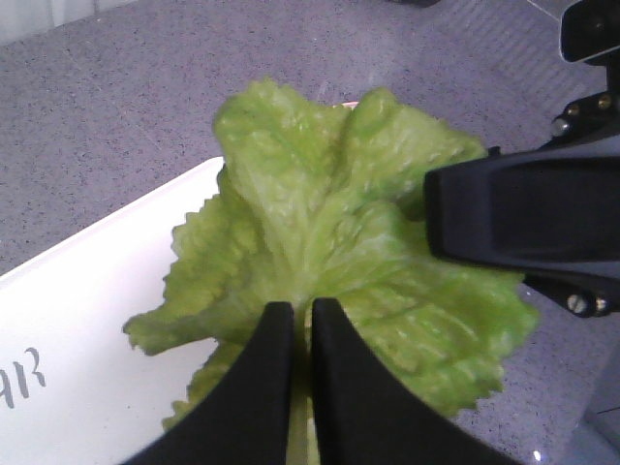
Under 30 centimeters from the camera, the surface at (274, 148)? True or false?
True.

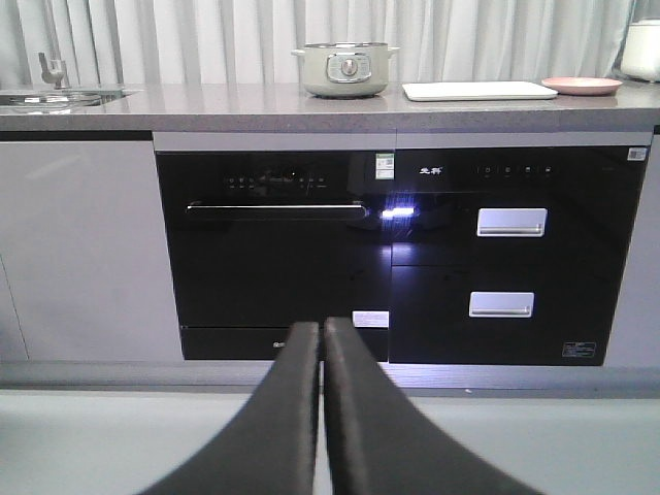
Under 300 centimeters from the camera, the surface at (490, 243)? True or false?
True.

